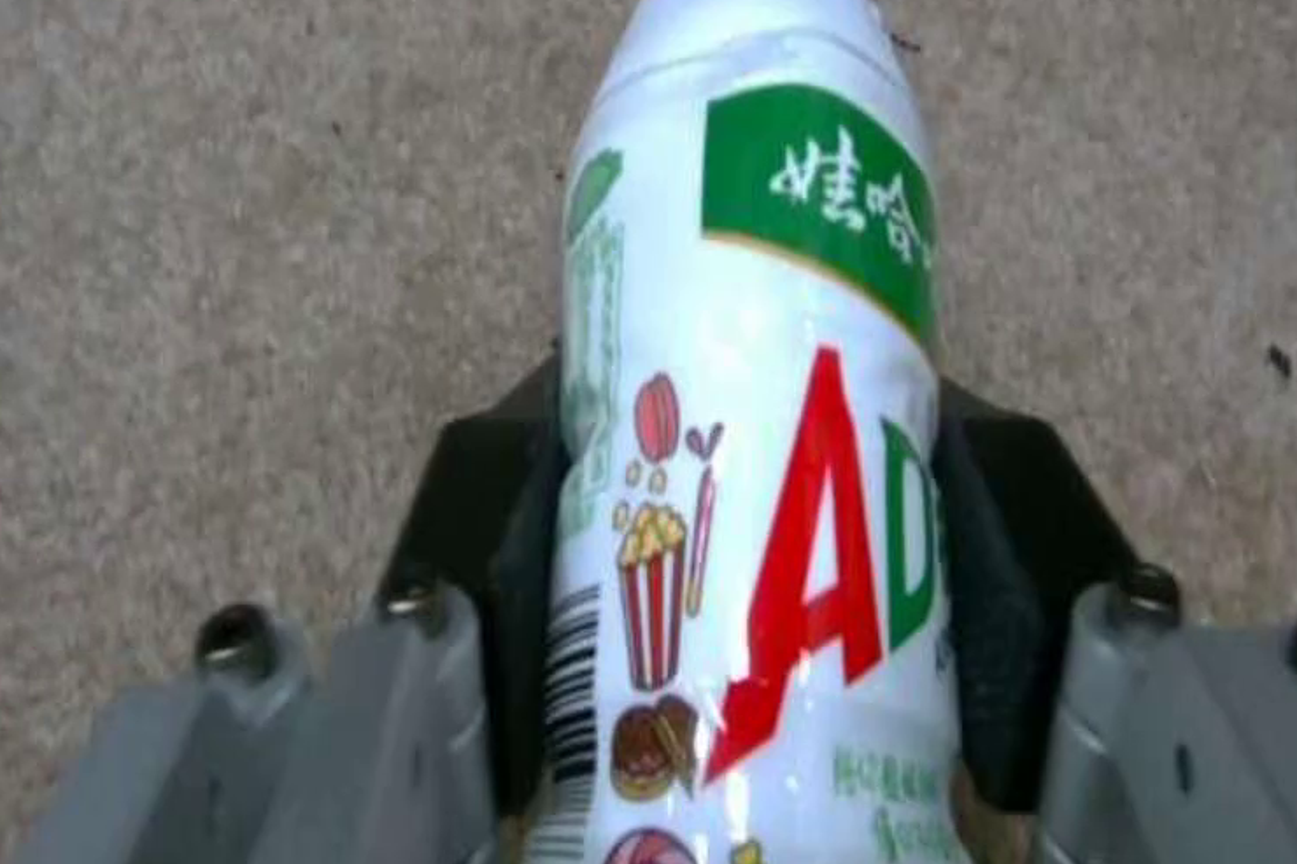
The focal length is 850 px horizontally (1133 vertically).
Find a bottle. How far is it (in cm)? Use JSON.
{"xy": [747, 824], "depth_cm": 8.3}
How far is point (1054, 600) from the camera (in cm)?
8.6
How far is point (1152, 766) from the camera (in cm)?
7.8
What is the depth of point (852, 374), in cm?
9.7
